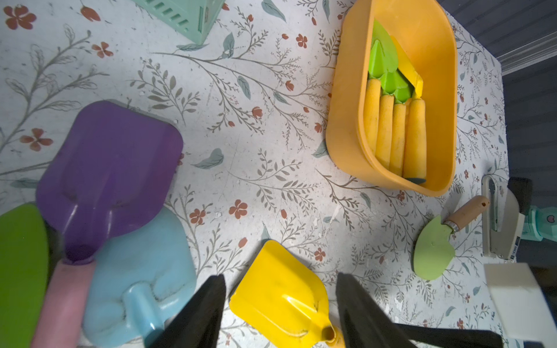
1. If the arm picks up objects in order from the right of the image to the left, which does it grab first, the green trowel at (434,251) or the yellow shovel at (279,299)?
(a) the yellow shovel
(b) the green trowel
(b) the green trowel
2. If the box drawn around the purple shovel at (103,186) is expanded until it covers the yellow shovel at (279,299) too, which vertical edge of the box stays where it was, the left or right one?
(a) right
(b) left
(b) left
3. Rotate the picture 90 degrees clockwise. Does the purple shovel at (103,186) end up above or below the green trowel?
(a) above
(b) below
(a) above
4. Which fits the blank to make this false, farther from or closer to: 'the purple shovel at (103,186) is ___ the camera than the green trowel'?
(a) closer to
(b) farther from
(b) farther from
